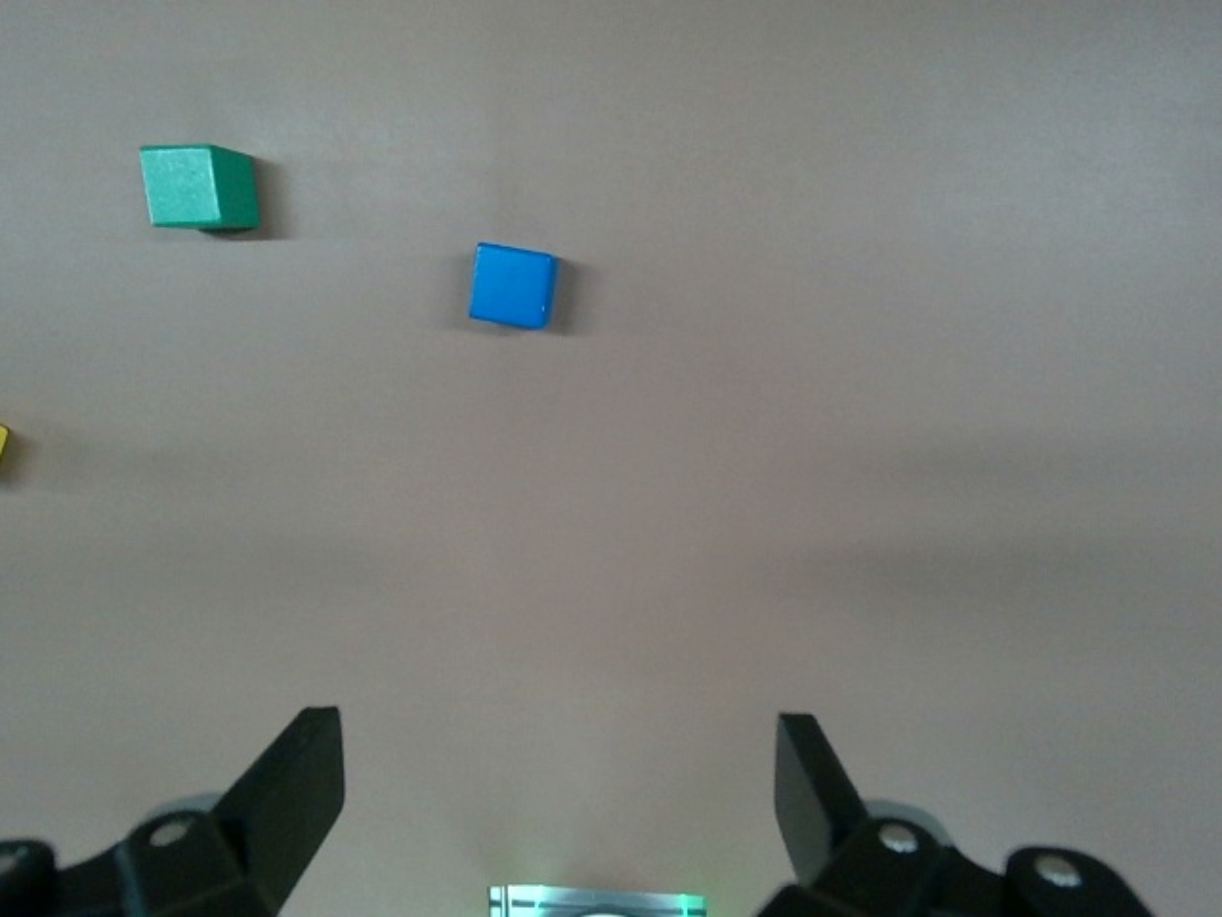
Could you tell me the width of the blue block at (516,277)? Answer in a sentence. For the blue block at (516,277), the width is 2.0 inches.
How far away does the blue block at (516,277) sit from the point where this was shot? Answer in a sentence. The distance from the camera to the blue block at (516,277) is 18.8 inches.
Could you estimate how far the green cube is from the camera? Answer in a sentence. From where the picture was taken, the green cube is about 18.5 inches away.
